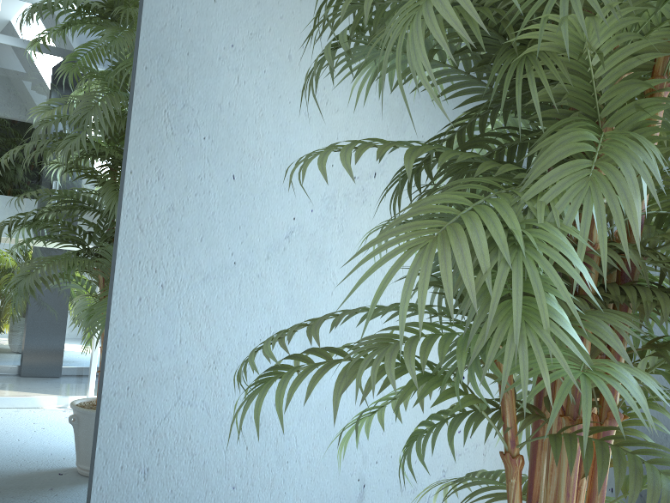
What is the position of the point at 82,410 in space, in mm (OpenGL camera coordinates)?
(-604, -381, -1803)

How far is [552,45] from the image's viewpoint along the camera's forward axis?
37.3 inches

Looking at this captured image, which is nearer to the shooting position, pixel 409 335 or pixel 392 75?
pixel 392 75

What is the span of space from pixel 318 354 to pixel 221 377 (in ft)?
3.08

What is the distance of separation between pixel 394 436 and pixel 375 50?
1421mm

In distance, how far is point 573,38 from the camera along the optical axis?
923 millimetres

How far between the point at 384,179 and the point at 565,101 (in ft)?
3.99

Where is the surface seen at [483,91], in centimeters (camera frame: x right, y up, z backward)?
(25, 26, -127)

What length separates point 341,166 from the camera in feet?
7.13

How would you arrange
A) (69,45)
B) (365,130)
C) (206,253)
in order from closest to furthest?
(69,45)
(206,253)
(365,130)

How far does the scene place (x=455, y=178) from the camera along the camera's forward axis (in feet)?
4.14

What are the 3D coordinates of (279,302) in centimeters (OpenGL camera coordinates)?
(-15, -14, -207)

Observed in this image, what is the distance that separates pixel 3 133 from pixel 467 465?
172 cm

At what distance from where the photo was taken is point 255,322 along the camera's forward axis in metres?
2.03

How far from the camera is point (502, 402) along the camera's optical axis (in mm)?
1136

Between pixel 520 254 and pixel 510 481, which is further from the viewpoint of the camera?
pixel 510 481

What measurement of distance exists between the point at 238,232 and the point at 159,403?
48 centimetres

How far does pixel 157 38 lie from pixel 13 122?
406mm

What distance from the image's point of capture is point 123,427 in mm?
1845

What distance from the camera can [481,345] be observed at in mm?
767

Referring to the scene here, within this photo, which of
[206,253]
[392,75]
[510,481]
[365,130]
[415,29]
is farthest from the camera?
[365,130]

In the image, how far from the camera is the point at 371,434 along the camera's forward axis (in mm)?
2265

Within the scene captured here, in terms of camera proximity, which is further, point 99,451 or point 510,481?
point 99,451
